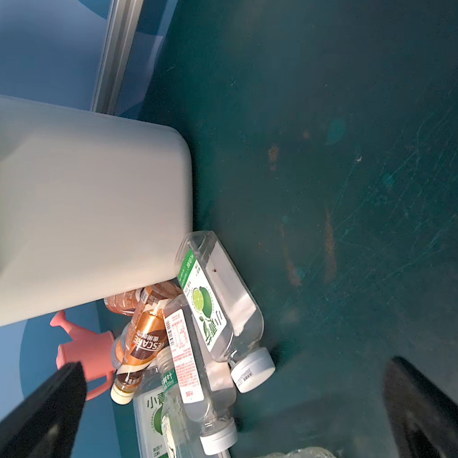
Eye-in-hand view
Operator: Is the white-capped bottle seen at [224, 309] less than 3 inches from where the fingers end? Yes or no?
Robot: No.
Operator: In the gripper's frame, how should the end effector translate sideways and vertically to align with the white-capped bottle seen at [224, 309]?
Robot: 0.1 inches right, 5.2 inches down.
